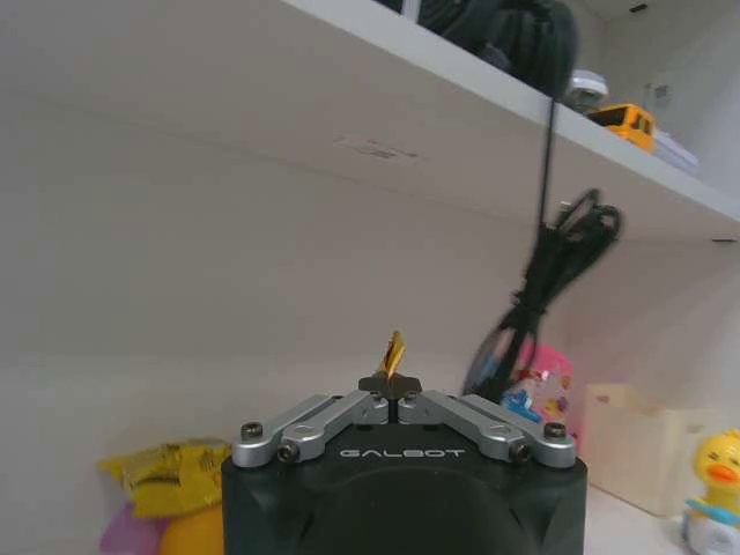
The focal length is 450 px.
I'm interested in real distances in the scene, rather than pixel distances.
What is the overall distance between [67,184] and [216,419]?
0.255 meters

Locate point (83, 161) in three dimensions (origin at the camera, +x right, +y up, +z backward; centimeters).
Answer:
(-23.8, 10.2, -38.0)

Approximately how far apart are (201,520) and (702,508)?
1.535 ft

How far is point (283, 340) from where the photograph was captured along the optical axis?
494 mm

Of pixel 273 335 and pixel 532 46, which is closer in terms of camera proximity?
pixel 532 46

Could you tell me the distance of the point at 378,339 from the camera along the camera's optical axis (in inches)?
22.06

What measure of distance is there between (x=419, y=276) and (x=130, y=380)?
351 mm

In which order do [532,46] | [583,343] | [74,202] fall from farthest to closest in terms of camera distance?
1. [583,343]
2. [74,202]
3. [532,46]

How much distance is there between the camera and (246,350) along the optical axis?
471 mm

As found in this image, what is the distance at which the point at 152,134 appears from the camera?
1.333 feet

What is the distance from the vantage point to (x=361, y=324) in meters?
0.547

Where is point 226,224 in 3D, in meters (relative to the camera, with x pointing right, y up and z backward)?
(-0.138, 0.056, -0.450)

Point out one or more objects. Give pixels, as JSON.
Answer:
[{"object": "small yellow scrap", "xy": [396, 352]}]

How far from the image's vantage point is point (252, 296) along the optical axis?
47.1cm

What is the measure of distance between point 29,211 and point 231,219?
0.541 ft

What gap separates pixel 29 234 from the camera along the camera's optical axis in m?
0.362

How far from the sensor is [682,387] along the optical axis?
2.025 ft

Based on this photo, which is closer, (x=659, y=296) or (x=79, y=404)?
(x=79, y=404)
